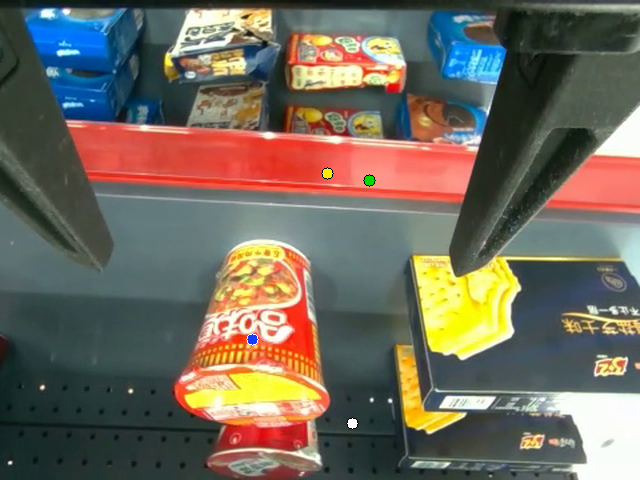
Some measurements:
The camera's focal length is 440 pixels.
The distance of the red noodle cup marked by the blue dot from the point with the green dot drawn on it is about 12.0 cm.
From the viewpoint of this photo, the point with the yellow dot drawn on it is 27.4 cm away.
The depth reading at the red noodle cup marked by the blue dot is 23.8 cm.
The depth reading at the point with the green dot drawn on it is 27.5 cm.
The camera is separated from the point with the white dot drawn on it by 46.2 cm.
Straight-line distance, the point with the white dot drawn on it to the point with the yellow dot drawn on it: 30.3 cm.
